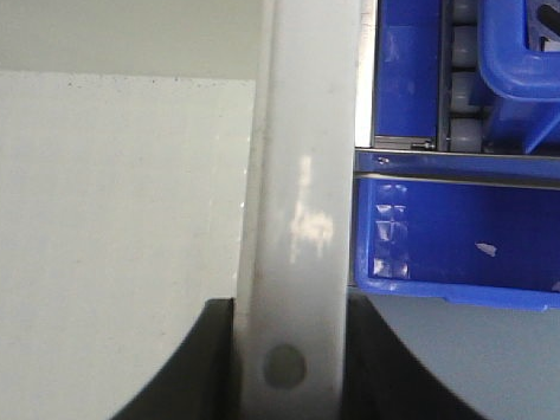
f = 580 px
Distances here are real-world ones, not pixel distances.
The distance separating the point at (20, 25) and the point at (285, 4) is roughly twenty-four centimetres.
The distance from the camera to the point at (30, 276) is thirty-one centimetres.
Measured from the camera, the point at (153, 27) is twenty-eight centimetres away.
The actual distance between the point at (30, 276) and the point at (73, 194) is close to five centimetres.
The image puts the point at (211, 395) at a depth of eight centimetres.
